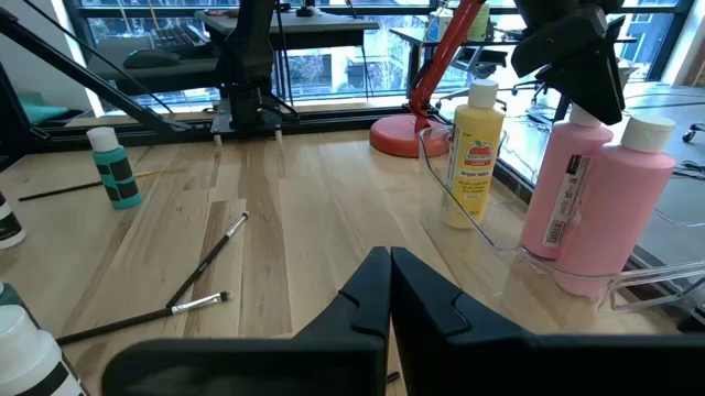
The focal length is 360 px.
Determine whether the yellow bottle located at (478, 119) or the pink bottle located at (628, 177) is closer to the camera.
The pink bottle.
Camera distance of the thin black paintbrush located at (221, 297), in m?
0.324 meters.
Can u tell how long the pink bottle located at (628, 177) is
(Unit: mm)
142 millimeters.
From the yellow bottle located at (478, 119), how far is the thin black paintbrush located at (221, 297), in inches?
11.7 inches.
